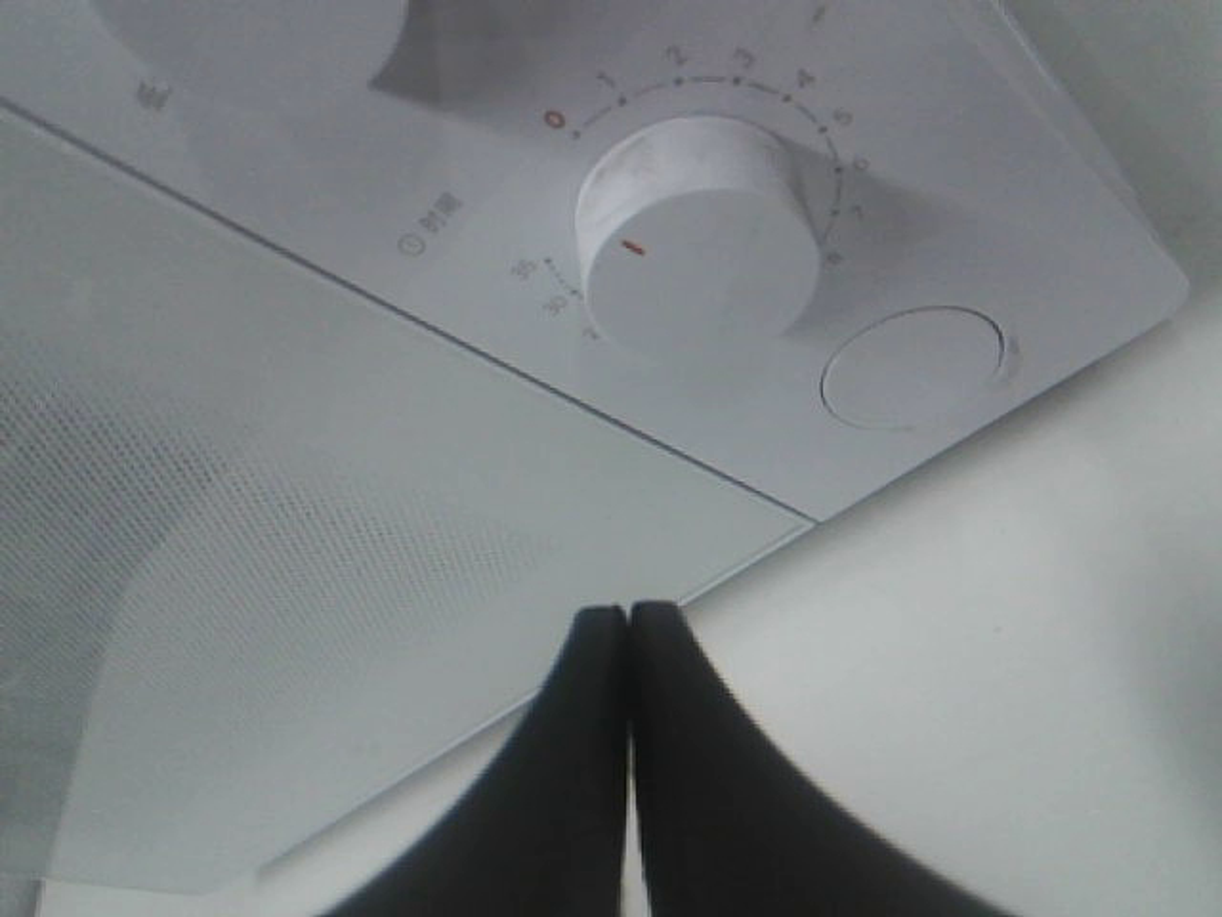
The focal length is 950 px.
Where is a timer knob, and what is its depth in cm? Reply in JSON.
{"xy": [697, 230], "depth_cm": 13.6}
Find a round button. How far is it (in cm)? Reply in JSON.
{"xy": [915, 369], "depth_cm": 18.8}
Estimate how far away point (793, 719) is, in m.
0.23
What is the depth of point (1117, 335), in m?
0.19
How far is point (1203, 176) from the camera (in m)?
0.21
